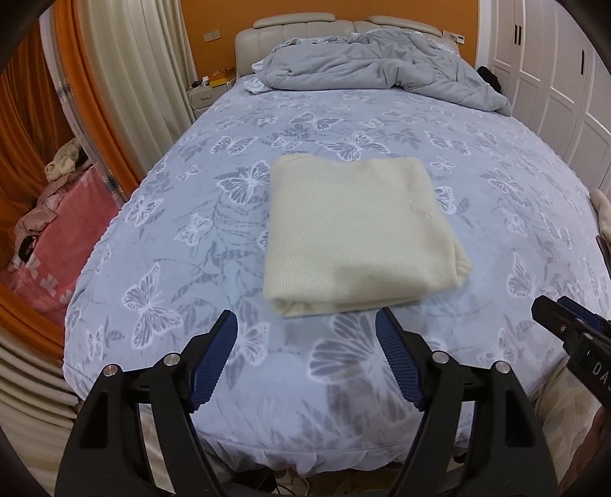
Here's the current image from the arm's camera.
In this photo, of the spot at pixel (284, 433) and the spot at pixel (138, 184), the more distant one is the spot at pixel (138, 184).
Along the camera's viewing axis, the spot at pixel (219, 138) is 0.607 m out.
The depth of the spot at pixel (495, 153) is 0.499 m.
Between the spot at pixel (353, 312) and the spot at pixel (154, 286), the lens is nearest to the spot at pixel (353, 312).
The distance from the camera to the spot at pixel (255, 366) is 0.235 m.
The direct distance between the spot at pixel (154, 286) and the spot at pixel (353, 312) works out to 0.296 m.
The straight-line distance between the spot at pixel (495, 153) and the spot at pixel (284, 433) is 0.835 m.
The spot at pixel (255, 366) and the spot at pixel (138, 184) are 1.332 m apart.
